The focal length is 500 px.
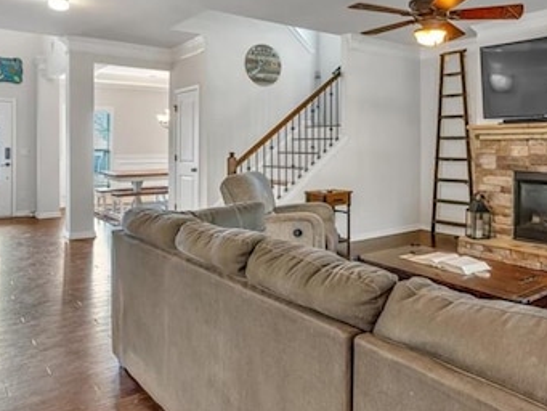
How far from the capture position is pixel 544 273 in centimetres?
319

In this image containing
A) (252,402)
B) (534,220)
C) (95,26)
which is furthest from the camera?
(95,26)

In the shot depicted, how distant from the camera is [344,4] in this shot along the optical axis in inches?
184

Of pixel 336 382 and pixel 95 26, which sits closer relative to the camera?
pixel 336 382

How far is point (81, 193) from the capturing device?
22.7ft

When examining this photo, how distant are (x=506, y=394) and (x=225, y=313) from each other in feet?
3.45

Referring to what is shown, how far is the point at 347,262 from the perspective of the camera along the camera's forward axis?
5.15 ft

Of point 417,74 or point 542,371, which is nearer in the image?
point 542,371

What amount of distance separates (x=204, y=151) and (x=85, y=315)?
3286 mm

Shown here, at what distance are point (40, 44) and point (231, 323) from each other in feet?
27.8

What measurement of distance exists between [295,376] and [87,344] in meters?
2.28

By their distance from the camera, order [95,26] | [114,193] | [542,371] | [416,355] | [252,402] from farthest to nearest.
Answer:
[114,193], [95,26], [252,402], [416,355], [542,371]

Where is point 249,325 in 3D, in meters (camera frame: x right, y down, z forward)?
(-0.07, 0.38, 1.72)

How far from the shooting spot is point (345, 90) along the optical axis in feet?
20.3

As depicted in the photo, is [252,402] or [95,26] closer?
[252,402]

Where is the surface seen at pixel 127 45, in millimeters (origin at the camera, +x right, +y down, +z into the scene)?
(-1994, -2238, 7118)

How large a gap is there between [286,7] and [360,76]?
1.72 metres

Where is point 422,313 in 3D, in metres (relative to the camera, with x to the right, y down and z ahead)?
(0.37, 0.27, 1.24)

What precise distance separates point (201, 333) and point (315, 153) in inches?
199

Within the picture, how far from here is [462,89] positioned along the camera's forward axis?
6.09m

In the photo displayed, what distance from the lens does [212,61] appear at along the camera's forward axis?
6649 millimetres

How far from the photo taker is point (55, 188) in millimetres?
8998

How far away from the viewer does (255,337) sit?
1.68 meters
